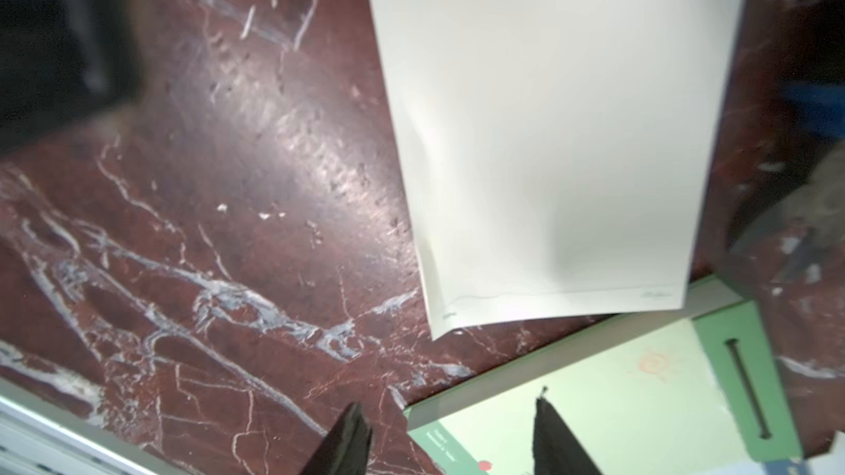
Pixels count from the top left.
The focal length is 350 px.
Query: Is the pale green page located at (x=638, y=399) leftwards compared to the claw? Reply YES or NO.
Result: NO
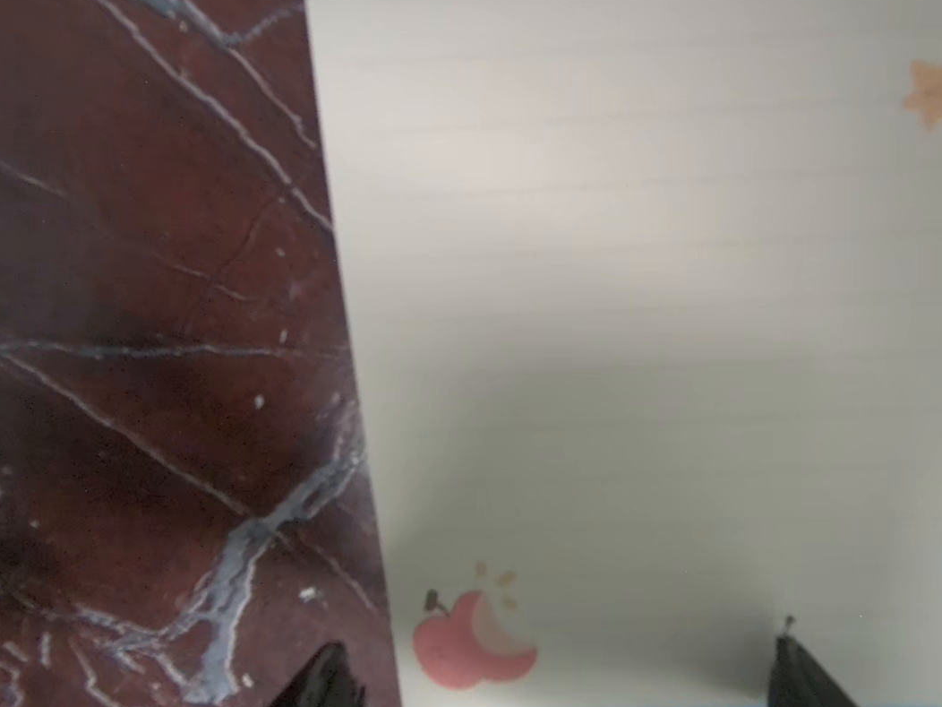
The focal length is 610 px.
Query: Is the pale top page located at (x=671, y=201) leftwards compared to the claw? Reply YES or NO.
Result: NO
